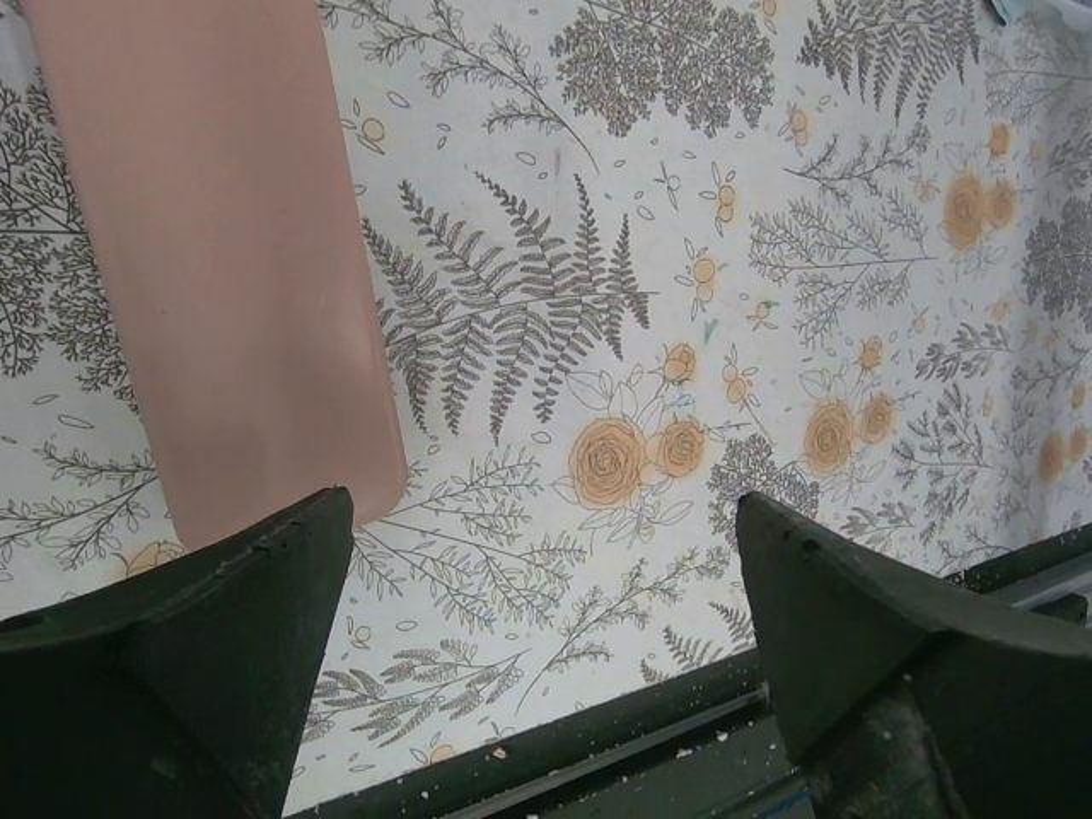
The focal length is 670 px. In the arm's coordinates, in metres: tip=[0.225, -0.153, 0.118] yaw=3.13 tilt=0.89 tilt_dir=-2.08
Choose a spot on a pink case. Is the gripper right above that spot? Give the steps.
Pink case: at (222, 256)
Spot straight below the gripper: (393, 439)
Gap right in the picture ≈ -0.057 m
Gap up in the picture ≈ 0.057 m
Picture right, in the arm's axes = (cos(yaw), sin(yaw)) = (cos(3.13), sin(3.13)) = (-1.000, 0.012)
Picture up, in the arm's axes = (-sin(yaw), cos(yaw)) = (-0.012, -1.000)
Move = gap right × picture right + gap up × picture up = -0.057 × (-1.000, 0.012) + 0.057 × (-0.012, -1.000) = (0.056, -0.058) m
Target = tip + move = (0.225, -0.153) + (0.056, -0.058) = (0.281, -0.211) m
Distance to move = √(0.056² + (-0.058)²) = 0.081 m
Lined up (within 0.02 m)? 0.081 ≥ 0.02, so no
